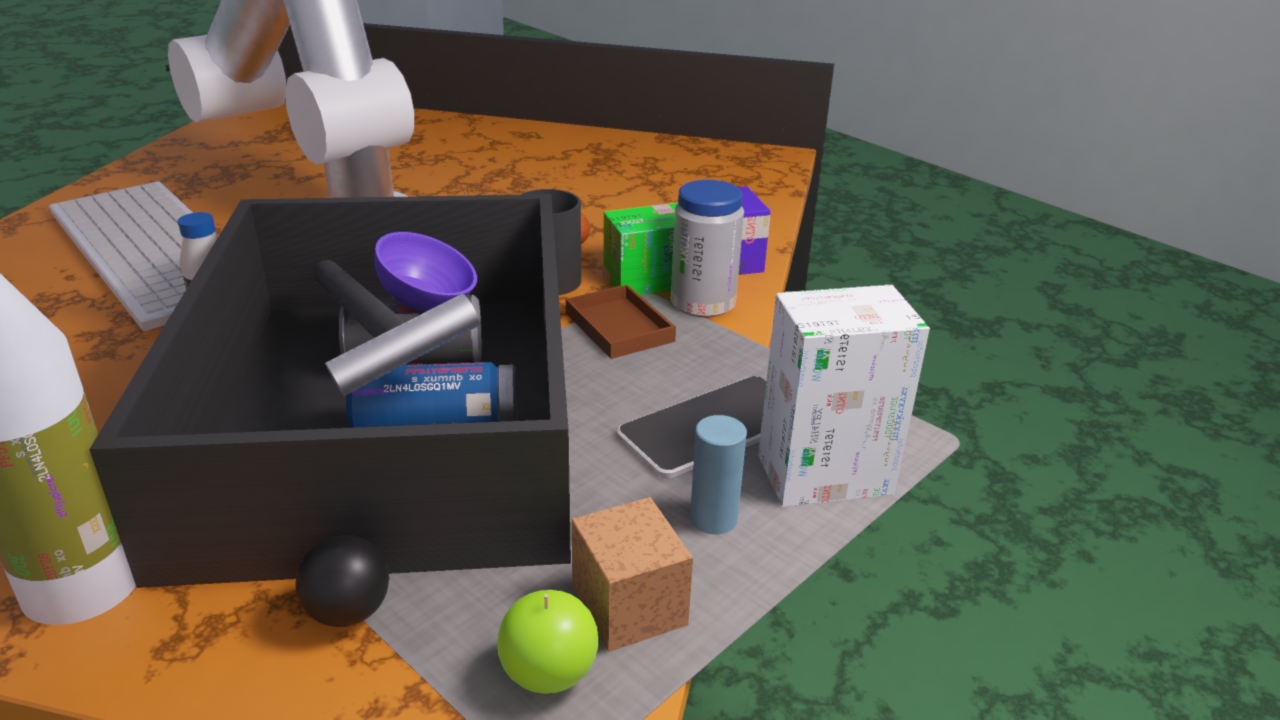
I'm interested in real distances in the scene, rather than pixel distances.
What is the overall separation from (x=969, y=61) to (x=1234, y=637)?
207.8 centimetres

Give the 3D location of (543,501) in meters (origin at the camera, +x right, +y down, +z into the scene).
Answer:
(-0.066, 0.097, 0.675)

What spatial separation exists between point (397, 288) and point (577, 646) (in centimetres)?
37.9

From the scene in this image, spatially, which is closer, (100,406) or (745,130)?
(100,406)

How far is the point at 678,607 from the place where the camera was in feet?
2.12

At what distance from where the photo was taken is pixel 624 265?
1.03 metres

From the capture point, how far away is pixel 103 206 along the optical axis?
1.18m

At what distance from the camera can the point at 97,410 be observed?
33.69 inches

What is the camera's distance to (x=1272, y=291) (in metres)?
2.59

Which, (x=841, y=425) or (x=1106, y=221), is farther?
(x=1106, y=221)

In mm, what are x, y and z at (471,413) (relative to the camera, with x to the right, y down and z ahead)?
(-135, 43, 783)

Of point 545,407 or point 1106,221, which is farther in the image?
point 1106,221

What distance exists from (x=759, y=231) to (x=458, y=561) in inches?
21.51

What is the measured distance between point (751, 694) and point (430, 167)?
88.9 cm

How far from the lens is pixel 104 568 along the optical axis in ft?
2.13

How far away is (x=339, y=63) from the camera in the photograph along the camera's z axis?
104.1 cm

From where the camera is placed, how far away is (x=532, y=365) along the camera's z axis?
928 millimetres
